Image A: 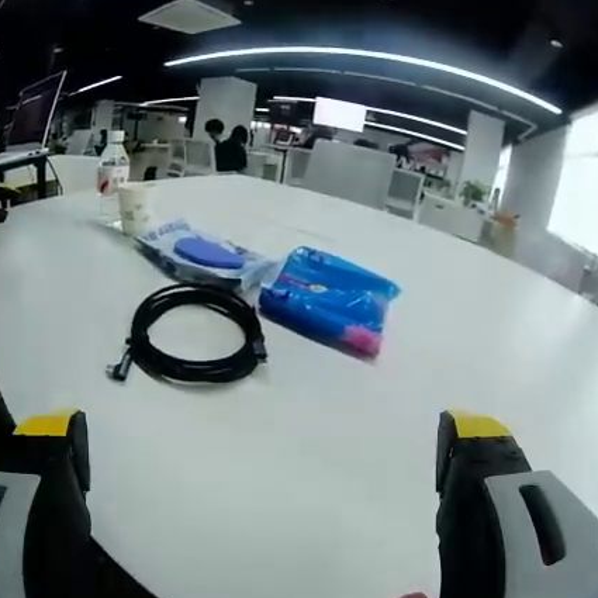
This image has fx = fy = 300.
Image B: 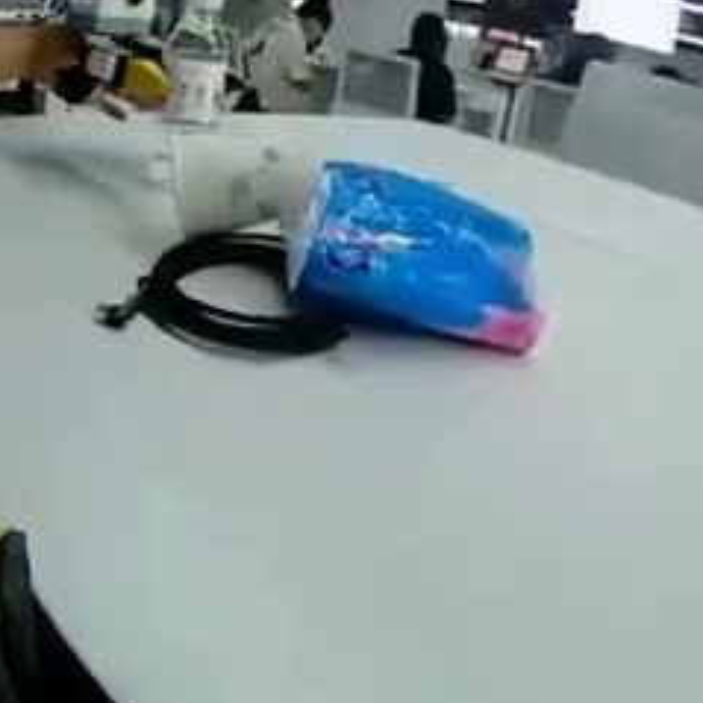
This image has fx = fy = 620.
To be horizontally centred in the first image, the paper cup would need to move right.
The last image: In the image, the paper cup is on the left.
